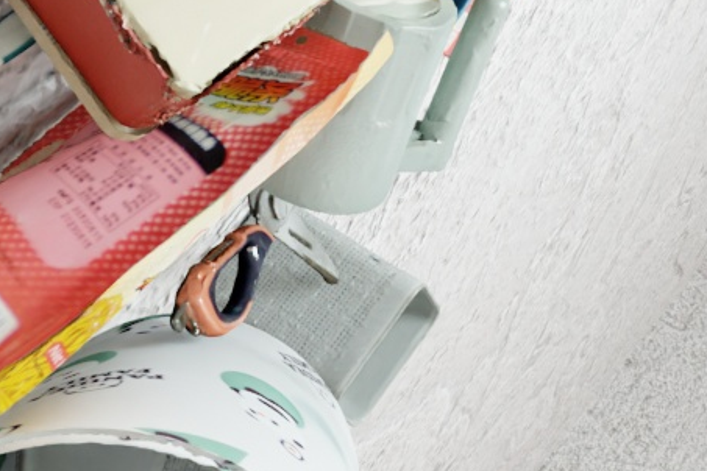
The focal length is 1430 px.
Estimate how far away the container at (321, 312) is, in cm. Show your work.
Edge pixels: (247, 218), (421, 342)
True size ≈ 12.9 cm
Size in pixels = √((421 − 247)² + (342 − 218)²) = 214 px
Distance from the camera = focal length × true size / size in pixels = 1430 × 12.9 / 214 = 86.2 cm
